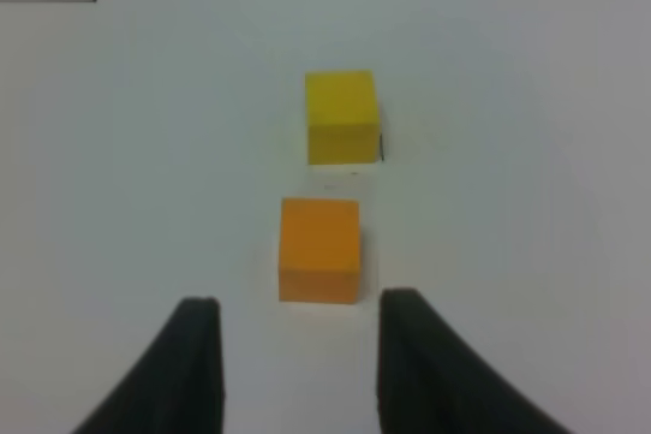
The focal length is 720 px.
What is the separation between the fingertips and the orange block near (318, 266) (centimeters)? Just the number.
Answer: 23.9
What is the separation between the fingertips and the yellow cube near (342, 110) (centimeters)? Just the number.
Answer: 30.0
